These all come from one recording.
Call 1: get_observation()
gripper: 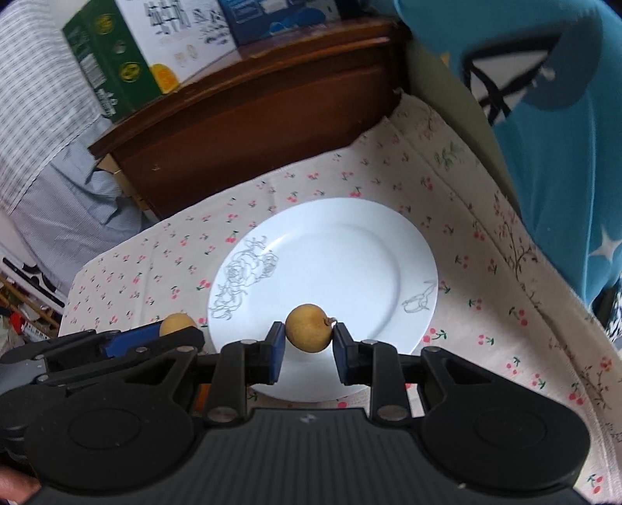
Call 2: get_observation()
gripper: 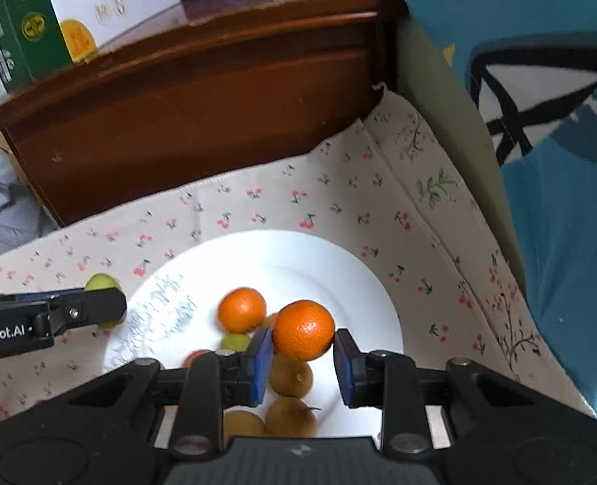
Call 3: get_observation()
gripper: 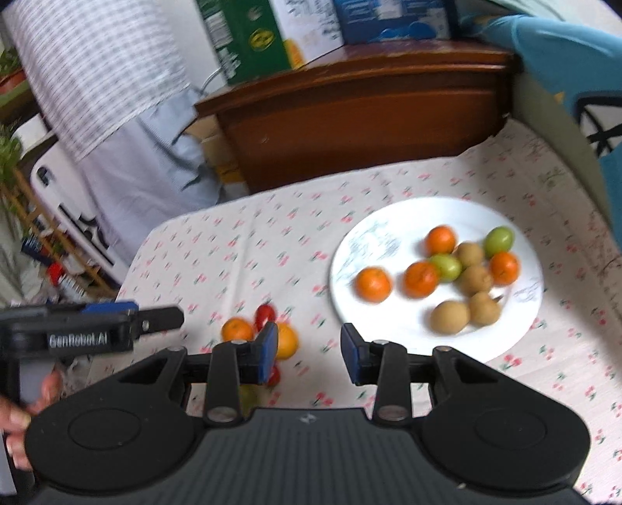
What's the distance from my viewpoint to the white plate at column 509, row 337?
18.0 centimetres
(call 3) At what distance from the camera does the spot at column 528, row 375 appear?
16.2 centimetres
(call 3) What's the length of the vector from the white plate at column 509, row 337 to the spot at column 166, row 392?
22.8 centimetres
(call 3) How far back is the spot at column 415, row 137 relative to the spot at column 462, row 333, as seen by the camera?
17.6 centimetres
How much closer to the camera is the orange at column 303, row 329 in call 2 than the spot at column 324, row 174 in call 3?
32.6 centimetres
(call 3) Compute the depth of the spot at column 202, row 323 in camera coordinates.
29.7 centimetres
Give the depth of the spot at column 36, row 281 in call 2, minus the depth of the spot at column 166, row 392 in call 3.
25.9 centimetres
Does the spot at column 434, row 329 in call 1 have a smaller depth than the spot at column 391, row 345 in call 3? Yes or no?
no
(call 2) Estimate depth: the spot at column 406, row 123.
28.2 centimetres
